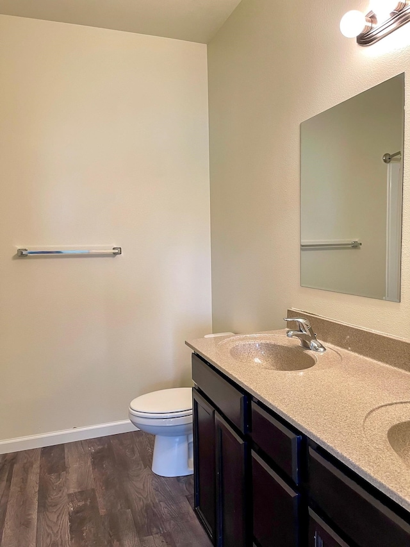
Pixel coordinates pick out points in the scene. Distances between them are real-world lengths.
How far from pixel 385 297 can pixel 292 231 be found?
636 millimetres

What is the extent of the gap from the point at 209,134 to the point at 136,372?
1767 mm

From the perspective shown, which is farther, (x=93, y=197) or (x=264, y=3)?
(x=93, y=197)

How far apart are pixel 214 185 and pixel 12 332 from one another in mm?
1642

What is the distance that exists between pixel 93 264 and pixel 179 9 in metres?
1.64

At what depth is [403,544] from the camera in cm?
69

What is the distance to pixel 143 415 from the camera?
2070 millimetres

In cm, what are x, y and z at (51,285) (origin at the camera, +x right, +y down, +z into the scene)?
(-99, 7, 254)

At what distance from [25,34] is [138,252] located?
4.86ft

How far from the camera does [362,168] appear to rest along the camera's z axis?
147cm

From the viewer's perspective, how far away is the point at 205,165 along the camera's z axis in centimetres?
284

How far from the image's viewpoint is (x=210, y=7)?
2301 millimetres

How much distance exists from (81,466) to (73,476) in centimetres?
11

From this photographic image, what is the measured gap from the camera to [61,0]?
87.2 inches

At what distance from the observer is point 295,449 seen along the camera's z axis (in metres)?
0.99

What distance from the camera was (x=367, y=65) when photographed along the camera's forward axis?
4.57ft

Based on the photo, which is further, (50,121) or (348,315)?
(50,121)

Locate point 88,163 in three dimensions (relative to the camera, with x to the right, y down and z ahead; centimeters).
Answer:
(-76, -71, 256)

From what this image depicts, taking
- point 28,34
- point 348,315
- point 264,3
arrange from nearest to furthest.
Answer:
point 348,315 → point 264,3 → point 28,34

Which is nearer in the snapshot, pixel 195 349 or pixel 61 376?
pixel 195 349

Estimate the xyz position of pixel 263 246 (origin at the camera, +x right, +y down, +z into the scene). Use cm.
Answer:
(32, -15, 214)

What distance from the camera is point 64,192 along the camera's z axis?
2.52 meters

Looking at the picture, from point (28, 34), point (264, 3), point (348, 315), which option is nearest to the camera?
point (348, 315)
